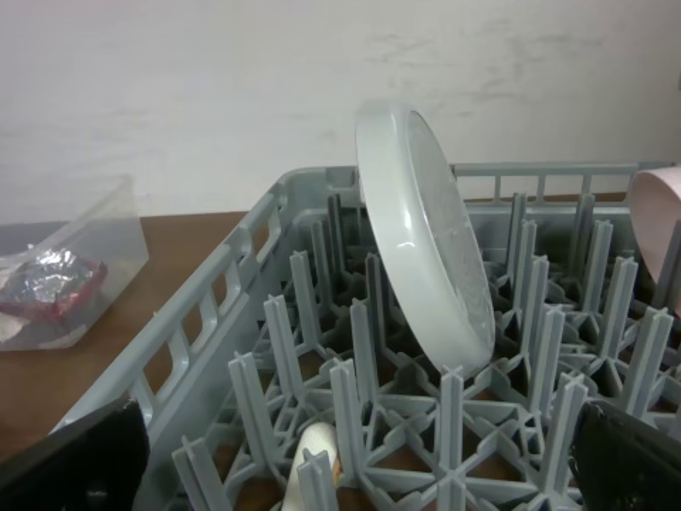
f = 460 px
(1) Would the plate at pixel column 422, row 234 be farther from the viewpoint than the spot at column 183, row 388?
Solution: no
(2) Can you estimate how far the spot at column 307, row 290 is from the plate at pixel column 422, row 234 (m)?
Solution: 0.139 m
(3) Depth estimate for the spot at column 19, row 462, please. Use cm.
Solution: 6.6 cm
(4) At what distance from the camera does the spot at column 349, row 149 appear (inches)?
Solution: 23.3 in
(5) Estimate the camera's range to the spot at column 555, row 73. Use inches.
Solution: 20.7 in
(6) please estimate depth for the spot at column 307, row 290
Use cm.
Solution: 33.4 cm
